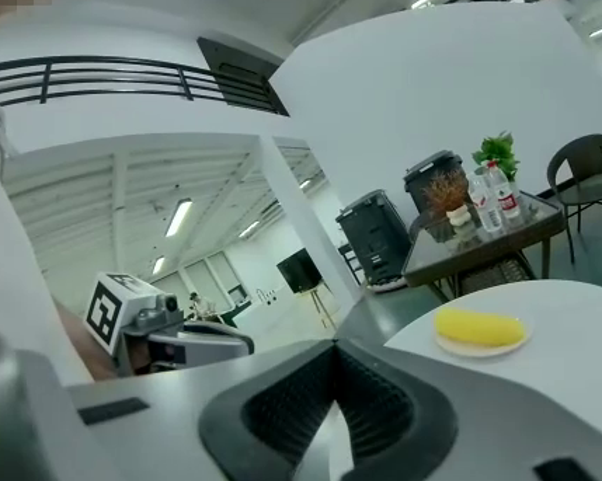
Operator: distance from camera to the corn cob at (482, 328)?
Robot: 24.4 cm.
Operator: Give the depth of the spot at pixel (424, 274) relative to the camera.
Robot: 69.9 cm.
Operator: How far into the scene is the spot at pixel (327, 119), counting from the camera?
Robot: 282.4 cm.
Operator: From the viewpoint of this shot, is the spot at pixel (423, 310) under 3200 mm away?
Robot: Yes.
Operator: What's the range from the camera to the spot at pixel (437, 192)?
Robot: 86.7 cm.
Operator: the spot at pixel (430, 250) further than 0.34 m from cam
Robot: Yes.
